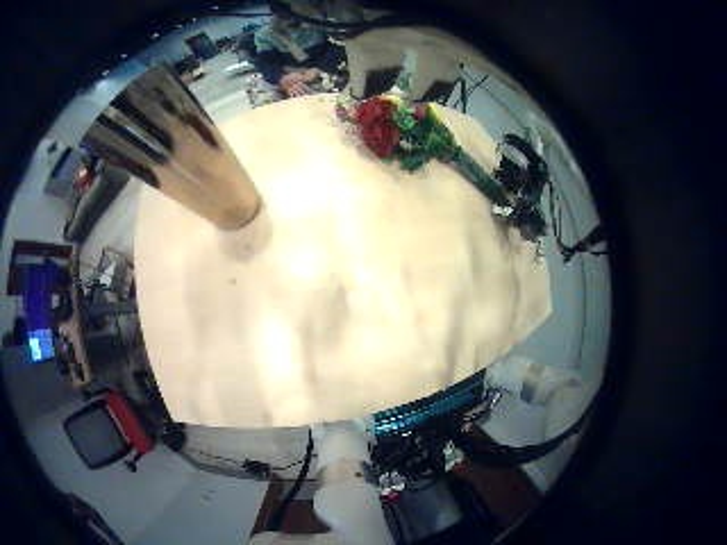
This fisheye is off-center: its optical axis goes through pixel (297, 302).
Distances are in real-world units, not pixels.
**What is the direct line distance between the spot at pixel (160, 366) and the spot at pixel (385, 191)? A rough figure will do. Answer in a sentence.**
The distance from the spot at pixel (160, 366) to the spot at pixel (385, 191) is 61 cm.

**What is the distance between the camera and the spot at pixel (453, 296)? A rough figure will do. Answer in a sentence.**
The distance between the lens and the spot at pixel (453, 296) is 24 cm.

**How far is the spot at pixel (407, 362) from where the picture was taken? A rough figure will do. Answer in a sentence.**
The z-distance from the camera to the spot at pixel (407, 362) is 26 cm.

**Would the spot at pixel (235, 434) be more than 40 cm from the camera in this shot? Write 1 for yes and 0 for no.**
1

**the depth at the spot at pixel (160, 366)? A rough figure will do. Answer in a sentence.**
The distance from the camera to the spot at pixel (160, 366) is 32 cm.

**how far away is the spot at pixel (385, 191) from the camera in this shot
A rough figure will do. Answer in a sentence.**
The picture puts the spot at pixel (385, 191) at a depth of 25 cm.

